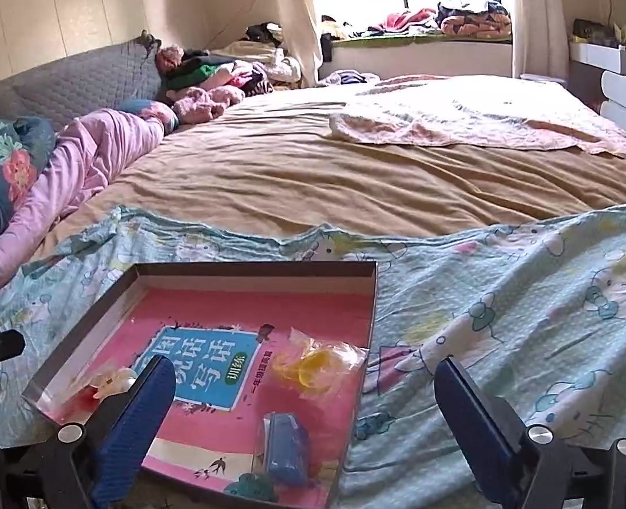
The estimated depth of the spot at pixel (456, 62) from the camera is 2.2m.
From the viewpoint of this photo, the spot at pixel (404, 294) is 0.3m away.
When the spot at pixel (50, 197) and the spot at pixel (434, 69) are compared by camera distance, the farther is the spot at pixel (434, 69).
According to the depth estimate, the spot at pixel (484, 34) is 2.0m from the camera.
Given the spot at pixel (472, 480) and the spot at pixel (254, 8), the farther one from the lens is the spot at pixel (254, 8).
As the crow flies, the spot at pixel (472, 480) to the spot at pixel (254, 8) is 3.1m.
